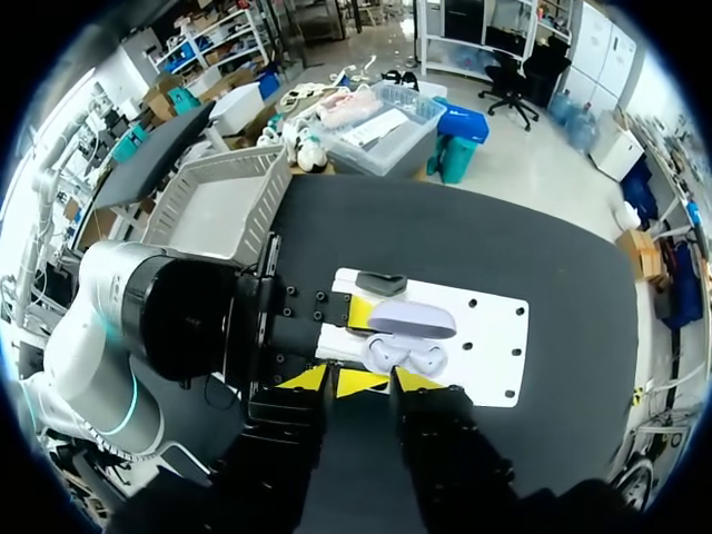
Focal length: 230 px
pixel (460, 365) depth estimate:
279 mm
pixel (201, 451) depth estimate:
271 mm
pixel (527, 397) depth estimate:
251 mm
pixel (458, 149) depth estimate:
1026 mm
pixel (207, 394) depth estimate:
309 mm
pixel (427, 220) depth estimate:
365 mm
